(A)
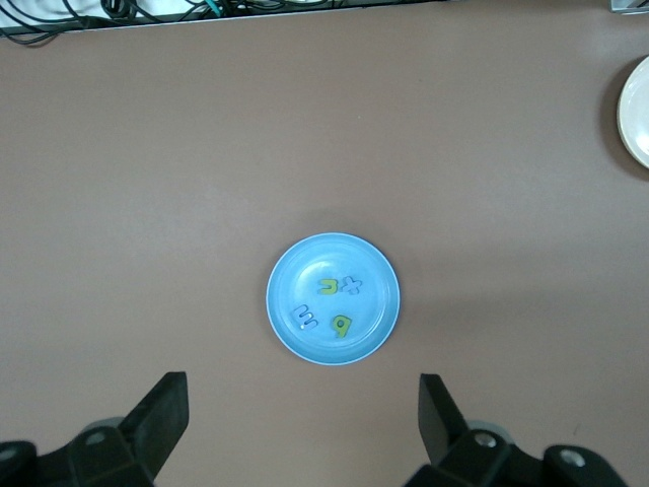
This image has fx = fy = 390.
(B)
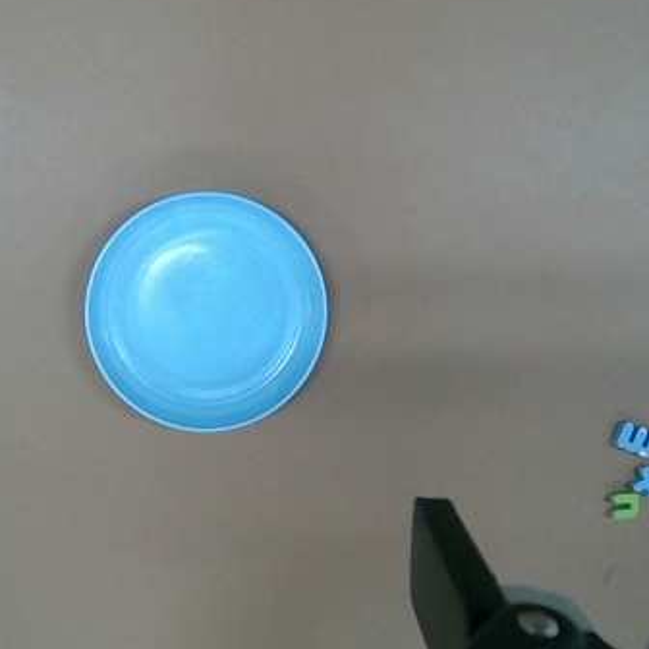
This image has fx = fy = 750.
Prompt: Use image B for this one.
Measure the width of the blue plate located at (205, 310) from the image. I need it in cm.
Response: 20.0 centimetres

